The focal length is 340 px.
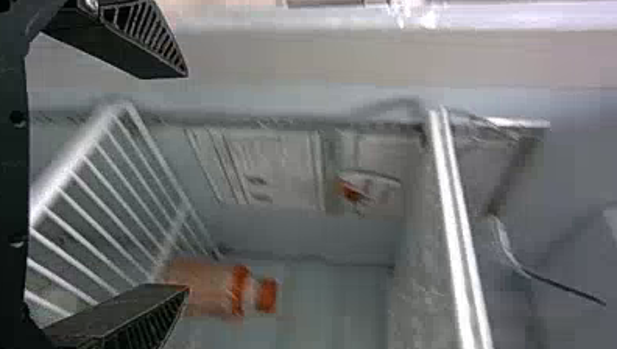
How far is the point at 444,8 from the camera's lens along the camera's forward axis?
0.248m

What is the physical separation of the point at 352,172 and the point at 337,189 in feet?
0.109

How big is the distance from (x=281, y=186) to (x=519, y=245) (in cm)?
31.1

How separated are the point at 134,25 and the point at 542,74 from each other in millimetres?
270

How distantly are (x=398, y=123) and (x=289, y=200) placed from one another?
17.5cm

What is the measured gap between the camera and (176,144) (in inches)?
14.50

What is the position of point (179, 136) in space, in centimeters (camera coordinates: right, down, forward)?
(-13.5, -4.0, 35.8)

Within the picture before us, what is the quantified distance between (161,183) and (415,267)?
0.947 ft

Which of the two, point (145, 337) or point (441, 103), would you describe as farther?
point (441, 103)

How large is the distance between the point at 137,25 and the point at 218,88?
0.560 ft

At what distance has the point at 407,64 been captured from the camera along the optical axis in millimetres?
260

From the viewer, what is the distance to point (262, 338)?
498 mm

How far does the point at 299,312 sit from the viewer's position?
1.693ft

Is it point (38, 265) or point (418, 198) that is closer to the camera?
point (38, 265)

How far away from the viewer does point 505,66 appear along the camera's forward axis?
24.9 centimetres

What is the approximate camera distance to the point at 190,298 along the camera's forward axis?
365 mm

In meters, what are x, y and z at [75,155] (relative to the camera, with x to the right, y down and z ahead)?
(-0.183, -0.015, 0.266)

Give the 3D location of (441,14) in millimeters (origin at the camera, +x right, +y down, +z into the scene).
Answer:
(97, -116, 244)

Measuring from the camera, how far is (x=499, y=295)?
0.484m

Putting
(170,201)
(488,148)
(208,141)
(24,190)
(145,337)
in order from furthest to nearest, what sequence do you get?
(170,201) → (208,141) → (488,148) → (145,337) → (24,190)

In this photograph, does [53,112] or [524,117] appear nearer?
[524,117]

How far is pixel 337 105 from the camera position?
0.298 metres

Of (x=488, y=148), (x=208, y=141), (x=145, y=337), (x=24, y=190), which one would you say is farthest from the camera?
(x=208, y=141)
